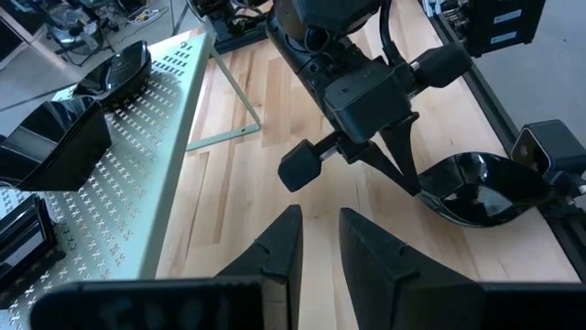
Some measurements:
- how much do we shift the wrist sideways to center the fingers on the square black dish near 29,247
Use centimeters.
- Something like 18.2 cm to the left.
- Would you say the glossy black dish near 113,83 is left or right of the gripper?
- left
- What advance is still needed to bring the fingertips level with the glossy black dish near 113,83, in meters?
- 0.194 m or so.
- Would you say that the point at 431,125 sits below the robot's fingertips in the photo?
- No.
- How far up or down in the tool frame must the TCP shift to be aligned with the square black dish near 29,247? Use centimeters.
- The gripper's vertical error to the square black dish near 29,247, expressed in its own frame, is 5.8 cm down.
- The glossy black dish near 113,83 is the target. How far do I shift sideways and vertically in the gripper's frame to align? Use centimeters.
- Go 18.6 cm to the left and 3.5 cm up.
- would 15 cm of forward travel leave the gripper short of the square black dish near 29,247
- no
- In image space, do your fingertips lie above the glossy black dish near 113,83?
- No.
